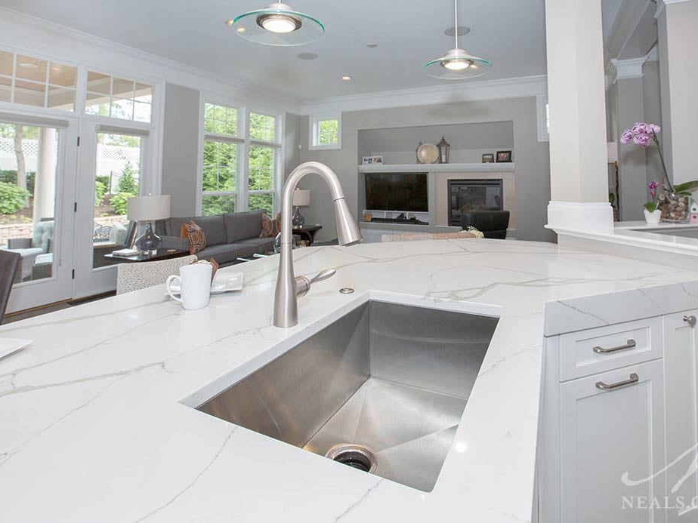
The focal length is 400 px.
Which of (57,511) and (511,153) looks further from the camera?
(511,153)

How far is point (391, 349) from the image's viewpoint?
125 cm

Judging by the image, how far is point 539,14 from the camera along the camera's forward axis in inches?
148

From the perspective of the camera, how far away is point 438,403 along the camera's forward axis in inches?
43.9

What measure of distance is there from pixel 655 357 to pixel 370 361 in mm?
911

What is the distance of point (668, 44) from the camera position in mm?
2967

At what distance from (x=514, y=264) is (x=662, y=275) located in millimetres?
503

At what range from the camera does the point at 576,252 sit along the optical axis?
1989mm

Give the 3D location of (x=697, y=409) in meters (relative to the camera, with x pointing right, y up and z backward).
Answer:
(1.19, -0.51, -1.33)

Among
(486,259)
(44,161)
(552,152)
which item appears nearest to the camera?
(486,259)

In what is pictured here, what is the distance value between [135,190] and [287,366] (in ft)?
16.9

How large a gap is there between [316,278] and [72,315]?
66 cm

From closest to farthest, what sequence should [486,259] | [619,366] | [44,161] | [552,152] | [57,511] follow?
[57,511] < [619,366] < [486,259] < [552,152] < [44,161]

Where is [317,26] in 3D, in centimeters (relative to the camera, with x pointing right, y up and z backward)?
(-15, 115, -197)

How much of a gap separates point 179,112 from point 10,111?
1.91m

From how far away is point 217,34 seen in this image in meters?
4.37

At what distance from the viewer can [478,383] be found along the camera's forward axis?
70 centimetres

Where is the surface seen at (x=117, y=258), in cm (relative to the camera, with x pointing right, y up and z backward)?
(-263, 3, -465)

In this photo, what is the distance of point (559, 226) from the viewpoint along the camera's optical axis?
7.54ft

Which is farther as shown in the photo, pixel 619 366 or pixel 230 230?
pixel 230 230

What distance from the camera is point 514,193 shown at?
21.3ft

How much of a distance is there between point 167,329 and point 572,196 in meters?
2.16

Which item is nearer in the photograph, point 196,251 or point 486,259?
point 486,259
